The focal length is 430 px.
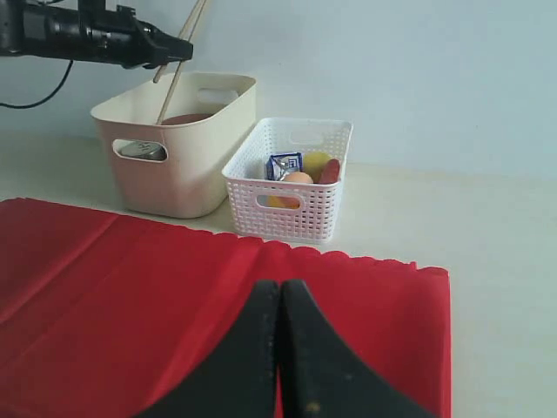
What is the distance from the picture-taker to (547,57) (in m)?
0.569

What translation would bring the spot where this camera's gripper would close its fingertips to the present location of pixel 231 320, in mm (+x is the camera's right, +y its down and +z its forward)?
(-47, 94, 307)

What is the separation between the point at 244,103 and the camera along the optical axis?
632mm

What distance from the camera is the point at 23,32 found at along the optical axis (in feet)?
1.411

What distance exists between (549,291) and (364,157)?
1.137 feet

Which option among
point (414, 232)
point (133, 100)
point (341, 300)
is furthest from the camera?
point (133, 100)

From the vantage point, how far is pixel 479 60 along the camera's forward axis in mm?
596

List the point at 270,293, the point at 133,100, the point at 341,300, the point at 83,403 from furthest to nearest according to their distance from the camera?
the point at 133,100 > the point at 341,300 > the point at 83,403 > the point at 270,293

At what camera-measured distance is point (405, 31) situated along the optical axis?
23.84 inches

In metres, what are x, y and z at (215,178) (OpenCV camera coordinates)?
(-0.084, -0.019, 0.589)

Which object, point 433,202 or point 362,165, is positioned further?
point 362,165

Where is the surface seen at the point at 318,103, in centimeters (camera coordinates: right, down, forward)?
(6.8, -14.6, 70.2)

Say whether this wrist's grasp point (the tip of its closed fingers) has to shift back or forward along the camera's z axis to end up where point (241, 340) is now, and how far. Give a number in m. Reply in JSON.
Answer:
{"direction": "back", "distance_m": 0.036}

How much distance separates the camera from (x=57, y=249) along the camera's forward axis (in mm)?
538

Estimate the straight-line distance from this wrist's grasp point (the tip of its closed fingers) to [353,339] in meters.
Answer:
0.306

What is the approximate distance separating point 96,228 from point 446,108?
1.733ft

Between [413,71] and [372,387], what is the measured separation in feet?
2.054

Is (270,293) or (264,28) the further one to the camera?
(264,28)

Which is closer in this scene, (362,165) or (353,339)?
(353,339)

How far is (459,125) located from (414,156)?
0.082m

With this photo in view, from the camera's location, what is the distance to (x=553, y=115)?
60.4cm

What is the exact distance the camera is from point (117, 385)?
0.367 meters

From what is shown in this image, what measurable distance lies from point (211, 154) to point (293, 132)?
0.175 m

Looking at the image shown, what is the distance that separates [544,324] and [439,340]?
0.372ft

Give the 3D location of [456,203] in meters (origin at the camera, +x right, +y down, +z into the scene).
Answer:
(0.254, 0.016, 0.610)

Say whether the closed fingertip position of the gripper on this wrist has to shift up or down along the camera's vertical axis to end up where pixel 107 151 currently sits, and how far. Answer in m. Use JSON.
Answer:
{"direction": "up", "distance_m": 0.087}

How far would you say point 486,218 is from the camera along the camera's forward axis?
0.576 m
